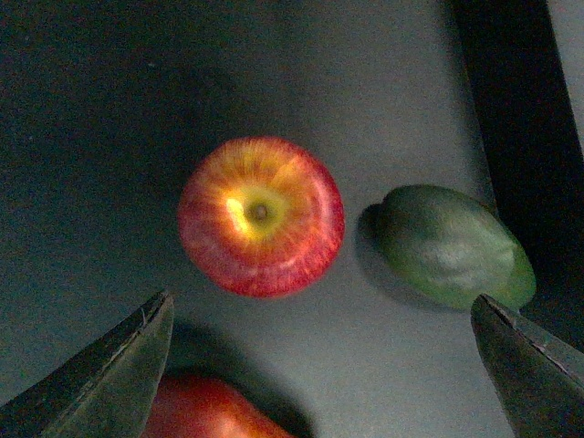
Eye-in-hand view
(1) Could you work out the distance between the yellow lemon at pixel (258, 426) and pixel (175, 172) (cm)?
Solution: I don't see the yellow lemon anywhere in the frame.
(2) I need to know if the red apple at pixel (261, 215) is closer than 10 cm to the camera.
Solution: no
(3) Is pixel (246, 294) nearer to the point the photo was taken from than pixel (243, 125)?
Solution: yes
